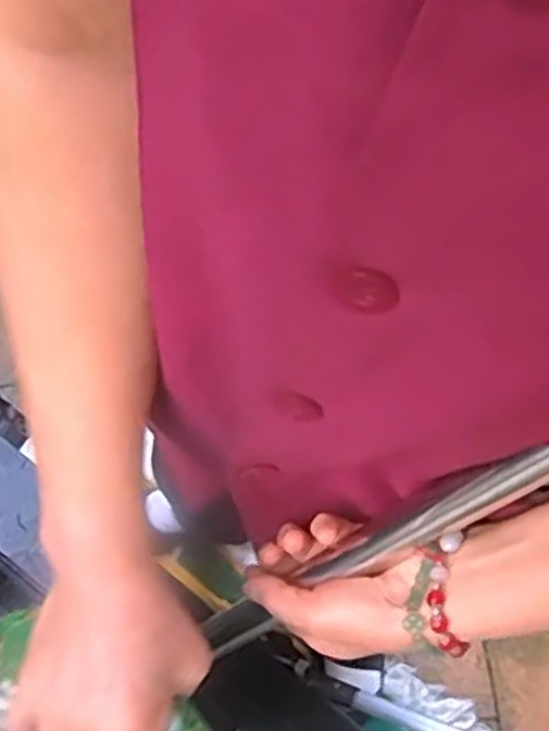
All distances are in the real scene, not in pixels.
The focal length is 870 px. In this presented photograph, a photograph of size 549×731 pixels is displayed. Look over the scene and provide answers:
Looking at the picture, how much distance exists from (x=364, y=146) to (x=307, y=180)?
24 millimetres

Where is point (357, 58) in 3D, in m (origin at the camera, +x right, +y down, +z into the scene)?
(0.015, -0.058, 0.190)

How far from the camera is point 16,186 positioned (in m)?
0.315

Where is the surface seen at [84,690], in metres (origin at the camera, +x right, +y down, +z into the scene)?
(-0.086, 0.147, 0.372)

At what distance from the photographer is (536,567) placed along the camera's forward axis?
0.394 metres

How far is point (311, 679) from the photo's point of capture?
3.550ft

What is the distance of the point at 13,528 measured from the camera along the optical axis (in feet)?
3.144

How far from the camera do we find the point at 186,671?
0.393m

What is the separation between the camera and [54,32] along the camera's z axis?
0.964ft

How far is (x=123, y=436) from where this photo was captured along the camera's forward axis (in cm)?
35.5

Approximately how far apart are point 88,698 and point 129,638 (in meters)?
0.036

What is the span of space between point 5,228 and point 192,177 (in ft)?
0.319

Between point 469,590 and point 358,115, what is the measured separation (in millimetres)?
270

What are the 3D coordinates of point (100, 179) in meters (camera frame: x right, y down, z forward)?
(-0.062, -0.063, 0.318)

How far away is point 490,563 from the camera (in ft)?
1.332

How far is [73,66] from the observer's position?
11.91 inches

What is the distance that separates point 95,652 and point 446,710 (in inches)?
36.06

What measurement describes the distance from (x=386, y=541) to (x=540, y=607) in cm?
7.7
